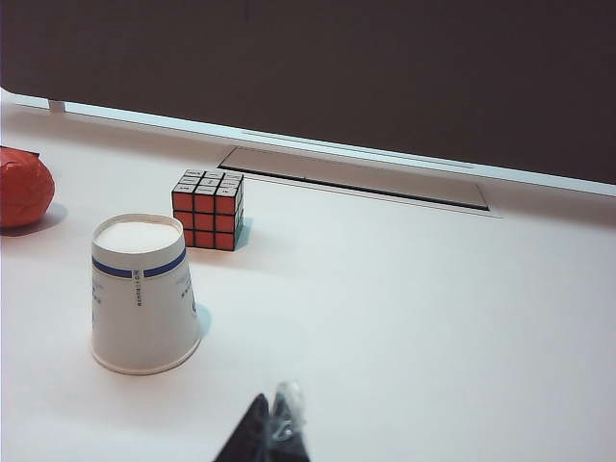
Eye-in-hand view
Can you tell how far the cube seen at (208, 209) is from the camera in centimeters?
40.2
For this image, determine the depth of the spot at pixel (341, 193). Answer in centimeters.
57.7
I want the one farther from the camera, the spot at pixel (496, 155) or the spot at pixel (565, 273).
spot at pixel (496, 155)
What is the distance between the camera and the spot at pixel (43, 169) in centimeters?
41.1
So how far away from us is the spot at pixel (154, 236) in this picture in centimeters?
27.4
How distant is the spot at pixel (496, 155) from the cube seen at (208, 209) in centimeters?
47.2
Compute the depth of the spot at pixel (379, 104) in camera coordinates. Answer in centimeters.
65.4
